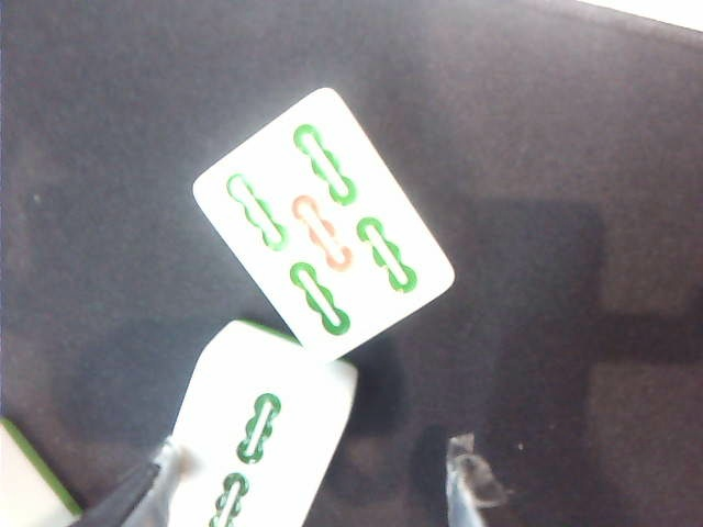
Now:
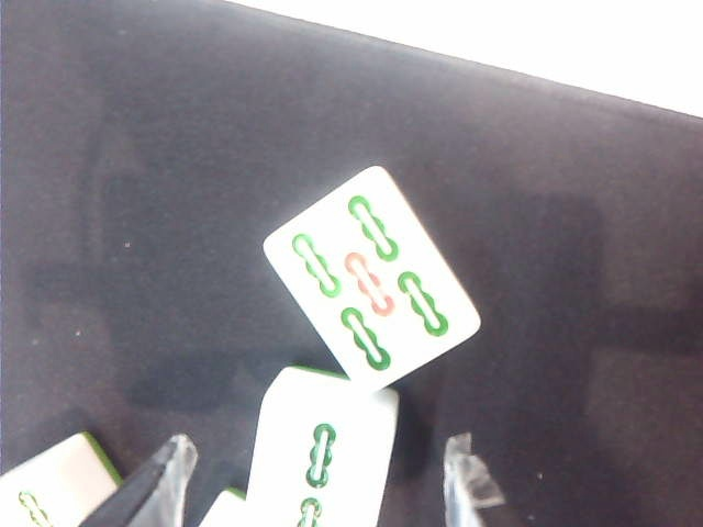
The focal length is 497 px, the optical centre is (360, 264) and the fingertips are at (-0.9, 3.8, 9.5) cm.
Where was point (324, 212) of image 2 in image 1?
[264, 145]
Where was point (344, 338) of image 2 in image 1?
[294, 299]
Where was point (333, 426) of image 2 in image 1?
[278, 397]
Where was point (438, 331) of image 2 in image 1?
[406, 286]
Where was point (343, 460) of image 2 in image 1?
[285, 435]
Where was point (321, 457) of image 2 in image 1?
[259, 430]
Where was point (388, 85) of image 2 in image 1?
out of view
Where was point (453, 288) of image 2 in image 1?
[421, 234]
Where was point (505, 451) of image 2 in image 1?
[483, 422]
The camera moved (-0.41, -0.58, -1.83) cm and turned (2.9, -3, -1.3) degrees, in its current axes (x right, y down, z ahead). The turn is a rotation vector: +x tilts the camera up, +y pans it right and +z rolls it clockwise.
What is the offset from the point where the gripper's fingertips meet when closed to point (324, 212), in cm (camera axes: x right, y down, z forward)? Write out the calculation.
Match in image 1: (264, 145)
Lens distortion: small
With the camera's turn undone = (264, 145) rotated by (-2.9, 3, 1.3) degrees = (294, 170)
Disparity in y = 170 - 212 = -42 px
Pixels from centre = 170 - 264 = -94 px
Depth = (focal length · move down - pixels from centre · move ahead) / disparity = (497 · (-0.58) - (-94) · (-1.83)) / (-42) = (-288.26 - 172.02) / (-42) = -460.28 / (-42) = 11.0 cm
Right of the camera = (x - centre x) · depth / focal length = (324 - 360) · 11.0 / 497 = -0.8 cm
Down from the camera = (y - centre y) · depth / focal length = (212 - 264) · 11.0 / 497 = -1.2 cm
Offset = (right, down, depth) - fingertips = (-0.8, -1.2, 11.0) - (-0.9, 3.8, 9.5) = (0.1, -5.0, 1.5) cm
Between the fingers? no
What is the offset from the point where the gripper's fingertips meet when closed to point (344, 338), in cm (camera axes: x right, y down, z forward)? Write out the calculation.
Match in image 1: (294, 299)
Lens distortion: small
With the camera's turn undone = (294, 299) rotated by (-2.9, 3, 1.3) degrees = (319, 323)
Disparity in x = 319 - 344 = -25 px
Pixels from centre = 319 - 360 = -41 px
Depth = (focal length · move right - pixels from centre · move ahead) / disparity = (497 · (-0.41) - (-41) · (-1.83)) / (-25) = (-203.77 - 75.03) / (-25) = -278.8 / (-25) = 11.2 cm
Right of the camera = (x - centre x) · depth / focal length = (344 - 360) · 11.2 / 497 = -0.4 cm
Down from the camera = (y - centre y) · depth / focal length = (338 - 264) · 11.2 / 497 = 1.7 cm
Offset = (right, down, depth) - fingertips = (-0.4, 1.7, 11.2) - (-0.9, 3.8, 9.5) = (0.5, -2.1, 1.7) cm
Between the fingers? no
